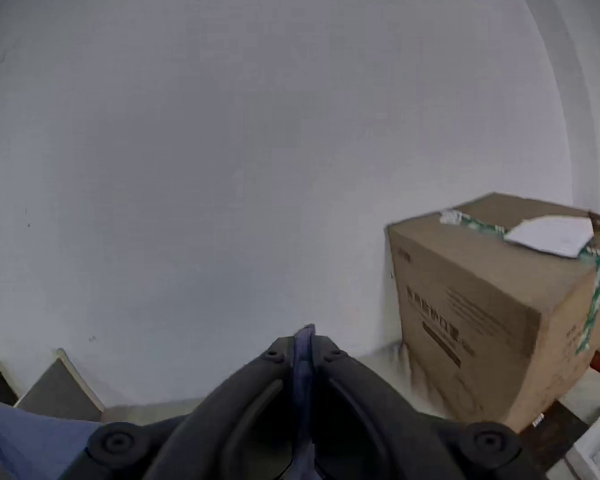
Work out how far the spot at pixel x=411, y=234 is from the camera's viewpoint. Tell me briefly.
About 71.1 cm.
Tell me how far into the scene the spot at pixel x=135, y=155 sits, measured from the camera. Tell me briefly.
The camera is 66.4 cm from the spot at pixel x=135, y=155.
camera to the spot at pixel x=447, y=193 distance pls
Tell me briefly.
77.3 cm or so.
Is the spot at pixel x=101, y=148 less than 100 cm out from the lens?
Yep
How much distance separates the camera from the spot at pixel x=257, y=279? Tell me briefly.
I'd estimate 81.3 cm.
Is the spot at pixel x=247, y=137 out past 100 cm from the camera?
Nope
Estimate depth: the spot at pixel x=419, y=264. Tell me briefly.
I'd estimate 66.6 cm.
